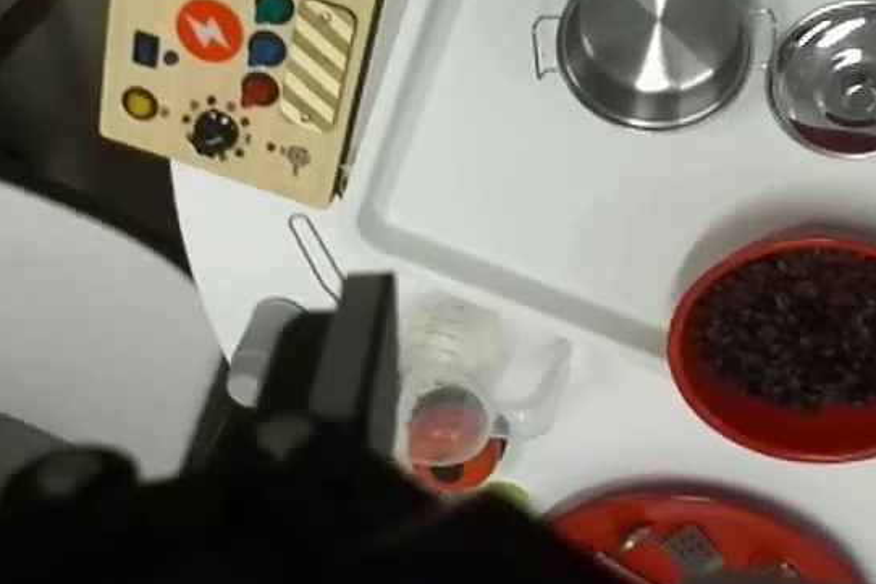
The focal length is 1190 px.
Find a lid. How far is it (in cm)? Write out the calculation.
Pixel: (859, 78)
Endpoints: (859, 0), (859, 156)
Span in the image = 156 − 0 = 156 px
Actual span ≈ 8.7 cm
Distance = focal length × actual span / span in the image = 1190 × 8.7 / 156 = 66.4 cm
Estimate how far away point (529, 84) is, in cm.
67.8
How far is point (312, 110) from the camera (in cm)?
70.1
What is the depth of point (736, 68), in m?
0.63
